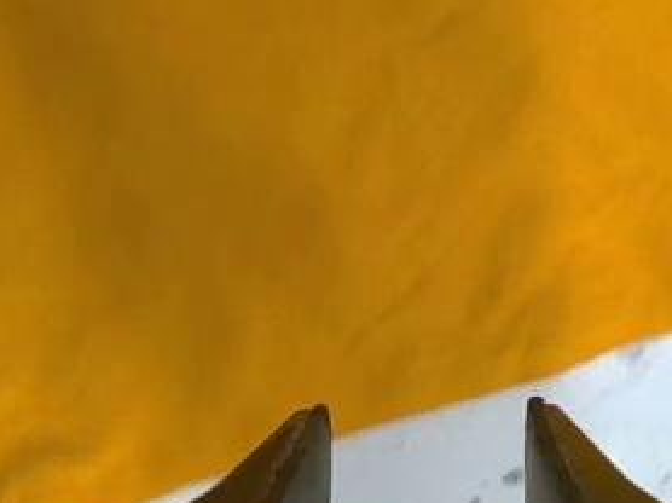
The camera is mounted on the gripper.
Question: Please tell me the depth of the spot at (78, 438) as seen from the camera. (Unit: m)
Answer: About 0.195 m from the camera.

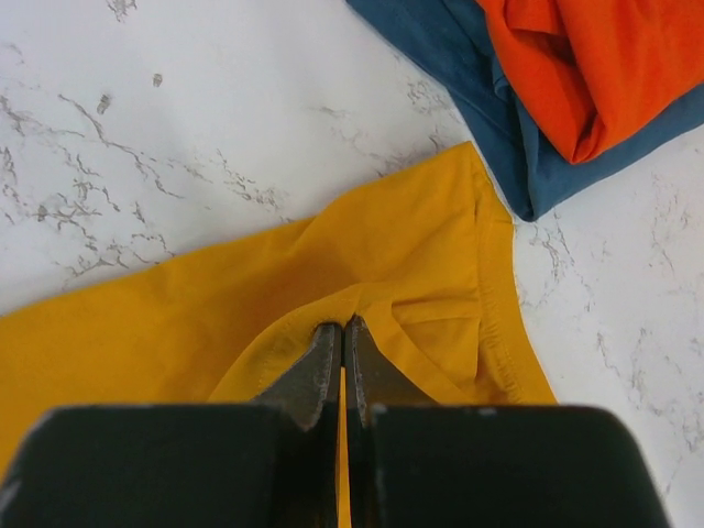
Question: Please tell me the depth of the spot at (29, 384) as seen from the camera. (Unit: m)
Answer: About 0.177 m from the camera.

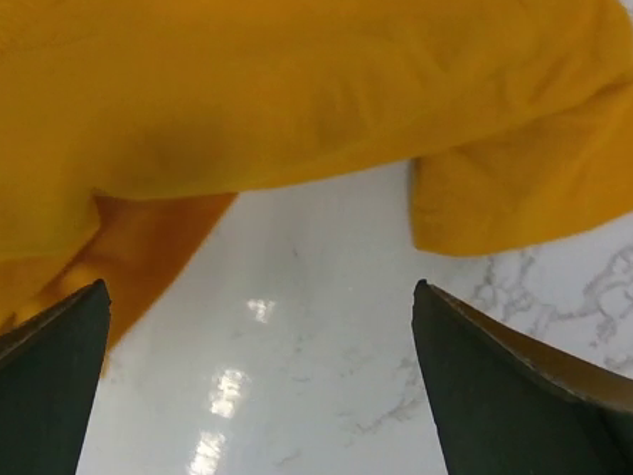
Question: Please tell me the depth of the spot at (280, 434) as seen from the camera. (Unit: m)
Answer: About 0.242 m from the camera.

